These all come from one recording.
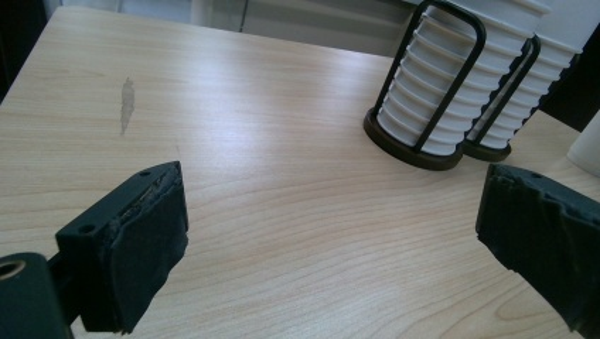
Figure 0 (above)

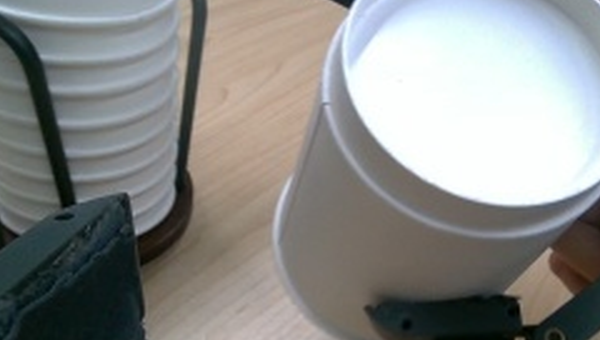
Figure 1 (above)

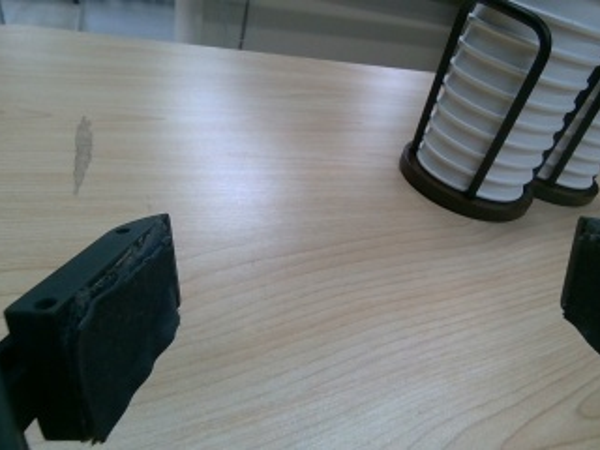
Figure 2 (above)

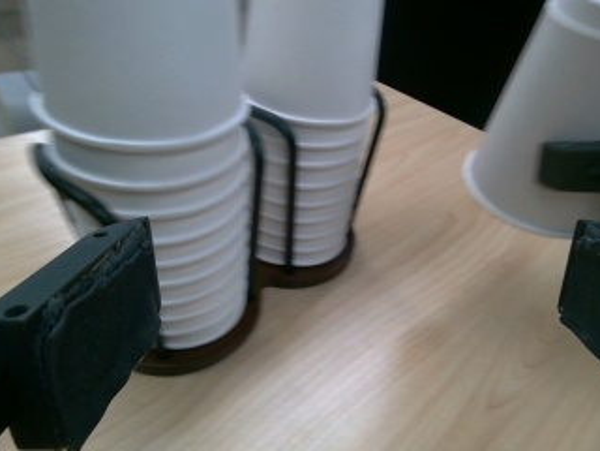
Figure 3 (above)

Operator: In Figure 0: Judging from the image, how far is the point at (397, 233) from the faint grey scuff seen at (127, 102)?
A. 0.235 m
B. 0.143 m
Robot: A.
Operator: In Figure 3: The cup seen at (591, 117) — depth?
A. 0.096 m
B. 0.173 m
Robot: B.
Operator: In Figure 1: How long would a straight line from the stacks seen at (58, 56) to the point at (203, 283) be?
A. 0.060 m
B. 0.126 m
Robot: B.
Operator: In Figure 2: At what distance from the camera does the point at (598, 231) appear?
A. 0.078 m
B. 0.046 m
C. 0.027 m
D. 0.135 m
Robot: A.
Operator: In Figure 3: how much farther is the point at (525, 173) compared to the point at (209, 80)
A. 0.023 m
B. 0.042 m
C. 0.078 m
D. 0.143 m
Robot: B.
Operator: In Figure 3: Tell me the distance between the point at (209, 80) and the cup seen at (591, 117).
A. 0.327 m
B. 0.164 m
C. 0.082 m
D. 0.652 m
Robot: B.
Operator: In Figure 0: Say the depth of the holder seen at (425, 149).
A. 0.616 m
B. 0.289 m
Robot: B.
